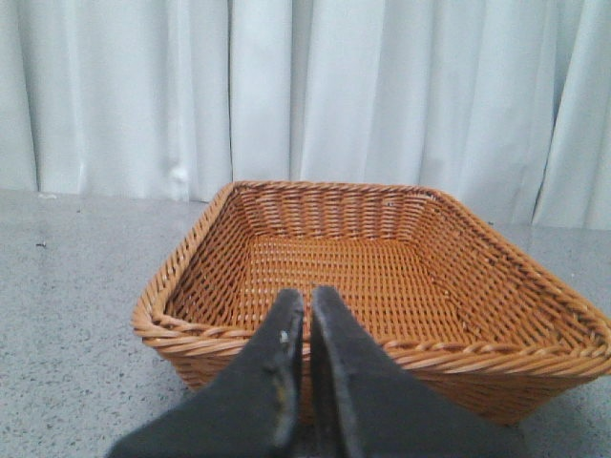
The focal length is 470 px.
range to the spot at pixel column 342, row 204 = 523 millimetres.
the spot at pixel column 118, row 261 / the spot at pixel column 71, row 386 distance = 196 millimetres.
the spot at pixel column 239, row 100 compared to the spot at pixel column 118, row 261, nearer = The spot at pixel column 118, row 261.
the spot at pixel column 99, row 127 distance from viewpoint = 662 millimetres.
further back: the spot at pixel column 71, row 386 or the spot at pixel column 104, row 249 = The spot at pixel column 104, row 249.
